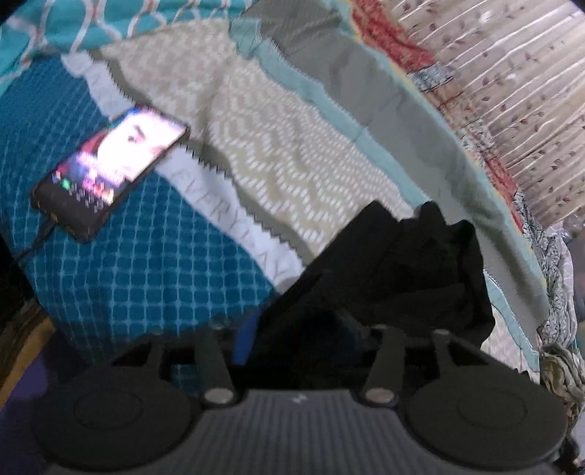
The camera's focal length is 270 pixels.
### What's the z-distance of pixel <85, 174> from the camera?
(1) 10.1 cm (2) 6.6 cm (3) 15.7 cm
(3)

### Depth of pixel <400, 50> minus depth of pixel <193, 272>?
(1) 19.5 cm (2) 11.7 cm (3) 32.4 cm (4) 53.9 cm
(4)

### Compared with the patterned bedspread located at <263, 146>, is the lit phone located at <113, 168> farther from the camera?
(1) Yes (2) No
(2)

